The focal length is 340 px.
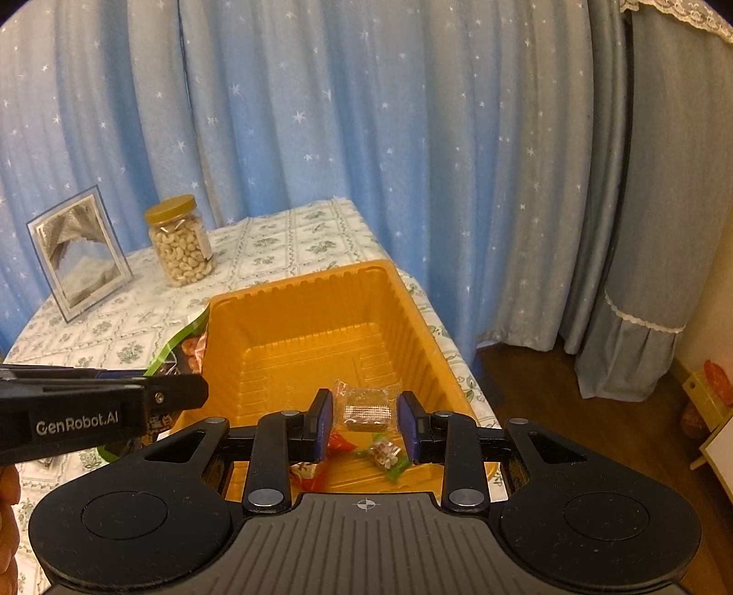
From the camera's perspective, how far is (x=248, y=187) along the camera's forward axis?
2.647 feet

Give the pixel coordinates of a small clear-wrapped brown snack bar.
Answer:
[366, 404]

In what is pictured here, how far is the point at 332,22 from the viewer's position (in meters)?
0.573

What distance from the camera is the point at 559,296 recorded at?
1.140 meters

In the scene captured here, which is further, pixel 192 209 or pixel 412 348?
pixel 192 209

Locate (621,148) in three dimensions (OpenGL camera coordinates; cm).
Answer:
(79.9, 52.6, -75.0)

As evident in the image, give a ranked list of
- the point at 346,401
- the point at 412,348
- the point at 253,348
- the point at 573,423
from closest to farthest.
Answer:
1. the point at 346,401
2. the point at 412,348
3. the point at 253,348
4. the point at 573,423

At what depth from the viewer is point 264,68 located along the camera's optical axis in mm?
624

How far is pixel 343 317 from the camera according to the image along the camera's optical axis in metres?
0.388

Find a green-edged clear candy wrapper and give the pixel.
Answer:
(387, 455)

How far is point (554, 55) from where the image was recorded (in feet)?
2.234

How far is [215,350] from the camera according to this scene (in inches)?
12.68

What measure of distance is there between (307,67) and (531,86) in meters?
0.660

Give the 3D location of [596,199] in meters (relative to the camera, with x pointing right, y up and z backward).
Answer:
(0.772, 0.391, -0.906)

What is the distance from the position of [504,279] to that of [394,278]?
3.199 ft

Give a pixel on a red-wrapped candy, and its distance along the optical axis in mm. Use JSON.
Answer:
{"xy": [339, 443], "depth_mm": 252}

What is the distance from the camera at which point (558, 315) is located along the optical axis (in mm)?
1198

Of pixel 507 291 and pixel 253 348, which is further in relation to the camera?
pixel 507 291

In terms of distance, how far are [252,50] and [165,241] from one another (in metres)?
0.520

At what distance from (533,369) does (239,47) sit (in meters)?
1.458
